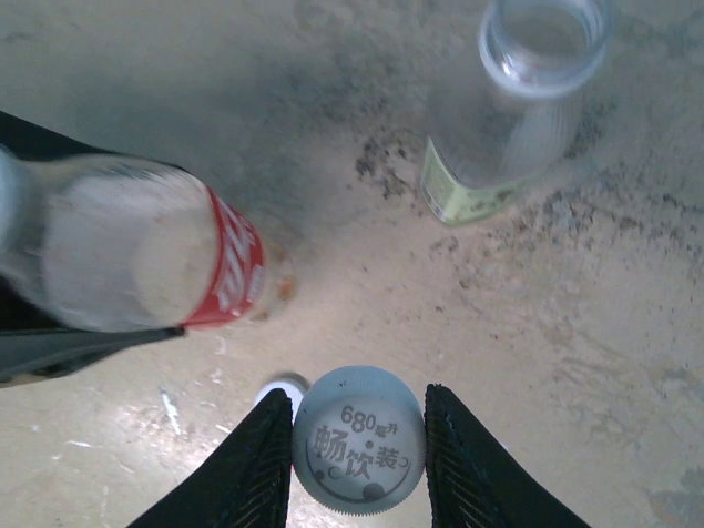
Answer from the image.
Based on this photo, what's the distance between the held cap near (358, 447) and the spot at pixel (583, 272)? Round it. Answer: 0.28 m
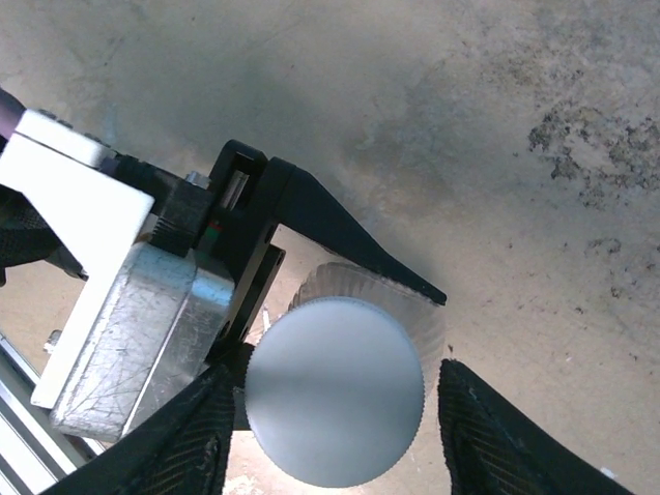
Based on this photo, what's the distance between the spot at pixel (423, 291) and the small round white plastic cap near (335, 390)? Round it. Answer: 0.08 m
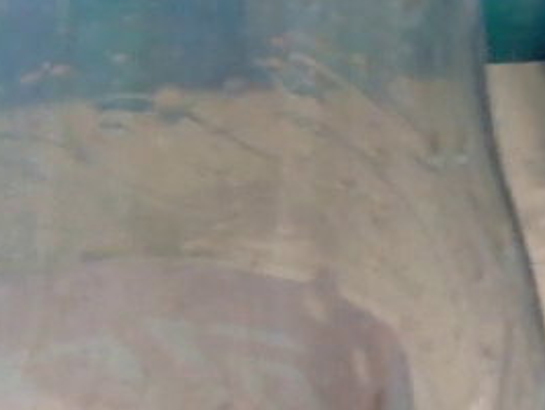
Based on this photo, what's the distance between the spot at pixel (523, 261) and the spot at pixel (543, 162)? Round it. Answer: 0.10 m
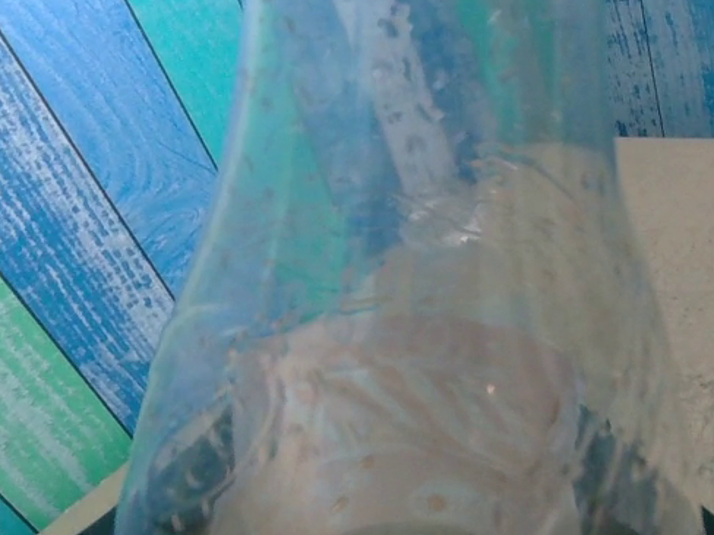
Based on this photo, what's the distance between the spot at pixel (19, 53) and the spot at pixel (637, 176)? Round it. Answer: 0.57 m
